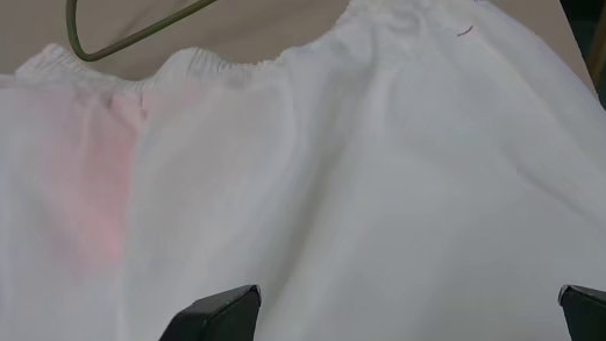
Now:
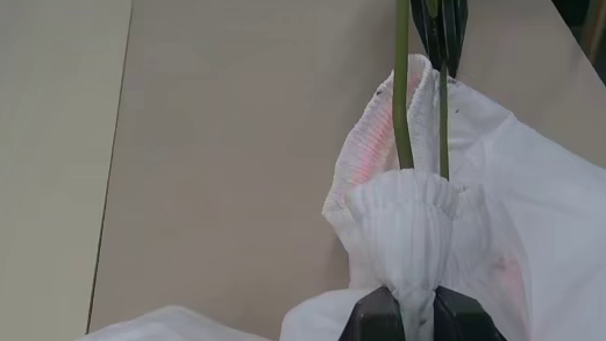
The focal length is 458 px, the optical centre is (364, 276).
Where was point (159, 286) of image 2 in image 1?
out of view
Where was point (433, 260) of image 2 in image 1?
moved
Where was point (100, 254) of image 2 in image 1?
out of view
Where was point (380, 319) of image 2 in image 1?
on the gripper
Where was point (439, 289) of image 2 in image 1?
on the gripper
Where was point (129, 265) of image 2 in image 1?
out of view
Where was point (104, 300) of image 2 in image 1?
out of view
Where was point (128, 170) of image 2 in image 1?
out of view
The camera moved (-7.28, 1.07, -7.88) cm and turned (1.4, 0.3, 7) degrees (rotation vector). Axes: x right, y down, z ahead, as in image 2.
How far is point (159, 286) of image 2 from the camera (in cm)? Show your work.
Match in image 1: out of view, so can't triangulate
Estimated depth ≈ 30.5 cm
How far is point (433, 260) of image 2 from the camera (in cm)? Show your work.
Match in image 1: it moved, so can't triangulate
Estimated depth ≈ 9.1 cm
